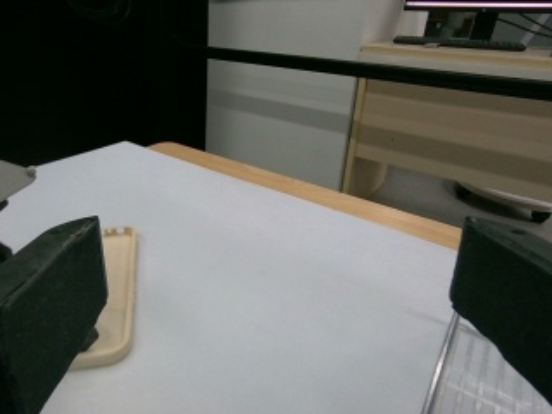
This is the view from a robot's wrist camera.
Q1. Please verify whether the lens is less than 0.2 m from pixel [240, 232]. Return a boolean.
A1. False

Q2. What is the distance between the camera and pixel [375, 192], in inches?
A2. Pixel [375, 192] has a depth from the camera of 79.8 in.

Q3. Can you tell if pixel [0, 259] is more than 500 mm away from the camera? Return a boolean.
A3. False

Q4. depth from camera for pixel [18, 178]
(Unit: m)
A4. In this image, the depth of pixel [18, 178] is roughly 0.207 m.

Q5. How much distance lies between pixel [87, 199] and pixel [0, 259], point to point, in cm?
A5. Measured point to point, pixel [87, 199] and pixel [0, 259] are 23.5 cm apart.

